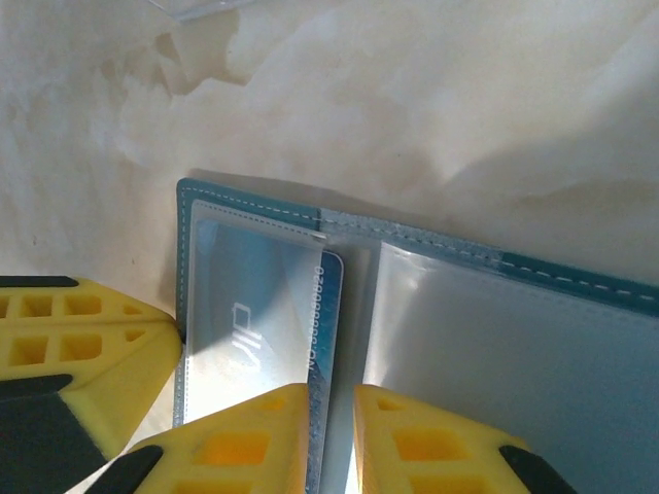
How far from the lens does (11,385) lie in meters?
0.097

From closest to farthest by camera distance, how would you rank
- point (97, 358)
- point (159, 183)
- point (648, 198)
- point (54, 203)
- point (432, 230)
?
point (648, 198) → point (432, 230) → point (97, 358) → point (159, 183) → point (54, 203)

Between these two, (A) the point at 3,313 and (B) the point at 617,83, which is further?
(A) the point at 3,313

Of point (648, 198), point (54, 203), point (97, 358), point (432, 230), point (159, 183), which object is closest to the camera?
point (648, 198)

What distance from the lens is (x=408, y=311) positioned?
0.299 feet

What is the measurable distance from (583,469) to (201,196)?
117 mm

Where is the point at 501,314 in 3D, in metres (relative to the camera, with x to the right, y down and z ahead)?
(0.035, 0.013, 0.081)

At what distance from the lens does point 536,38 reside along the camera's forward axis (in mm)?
73

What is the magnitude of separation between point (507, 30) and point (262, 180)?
6.9cm

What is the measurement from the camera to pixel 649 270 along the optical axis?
2.67 inches

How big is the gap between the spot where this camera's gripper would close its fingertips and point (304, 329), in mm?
20

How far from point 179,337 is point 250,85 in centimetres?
8.4

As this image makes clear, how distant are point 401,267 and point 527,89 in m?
0.043

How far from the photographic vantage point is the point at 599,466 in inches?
2.92

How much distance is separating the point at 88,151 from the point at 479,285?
0.165 m

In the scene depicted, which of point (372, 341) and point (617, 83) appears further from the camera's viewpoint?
point (372, 341)

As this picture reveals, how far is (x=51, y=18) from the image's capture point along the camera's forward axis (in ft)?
0.559

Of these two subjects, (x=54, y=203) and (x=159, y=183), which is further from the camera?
(x=54, y=203)

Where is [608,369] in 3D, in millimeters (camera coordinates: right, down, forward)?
(50, 21, 72)

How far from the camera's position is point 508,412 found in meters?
0.082

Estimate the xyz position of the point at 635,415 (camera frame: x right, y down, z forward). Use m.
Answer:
(0.054, 0.029, 0.070)

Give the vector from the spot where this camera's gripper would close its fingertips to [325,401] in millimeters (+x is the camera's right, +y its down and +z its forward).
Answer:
(-2, 3, 11)

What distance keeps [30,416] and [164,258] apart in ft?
0.207

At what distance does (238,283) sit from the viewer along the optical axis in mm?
117

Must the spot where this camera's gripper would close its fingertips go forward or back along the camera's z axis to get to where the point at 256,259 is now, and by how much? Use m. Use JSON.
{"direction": "forward", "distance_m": 0.019}

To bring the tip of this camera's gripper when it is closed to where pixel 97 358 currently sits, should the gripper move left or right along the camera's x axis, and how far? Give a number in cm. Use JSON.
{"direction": "left", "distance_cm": 6.5}

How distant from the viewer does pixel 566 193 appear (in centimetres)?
7.3
